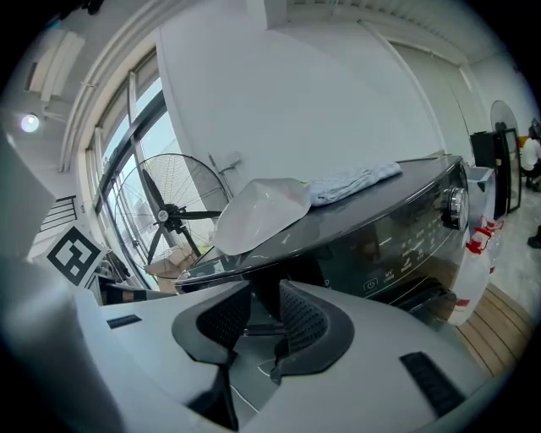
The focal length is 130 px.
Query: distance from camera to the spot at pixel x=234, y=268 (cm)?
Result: I'd say 14.9 centimetres.
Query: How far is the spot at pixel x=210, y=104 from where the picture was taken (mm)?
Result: The depth is 717 millimetres.
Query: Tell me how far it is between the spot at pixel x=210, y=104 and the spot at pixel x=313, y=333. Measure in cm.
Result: About 121.9 centimetres, straight-line.
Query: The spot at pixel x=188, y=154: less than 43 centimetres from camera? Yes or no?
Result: no
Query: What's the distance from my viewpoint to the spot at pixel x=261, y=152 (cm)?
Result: Estimated at 79.2 centimetres.
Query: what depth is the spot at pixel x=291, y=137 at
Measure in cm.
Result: About 74.7 centimetres from the camera.
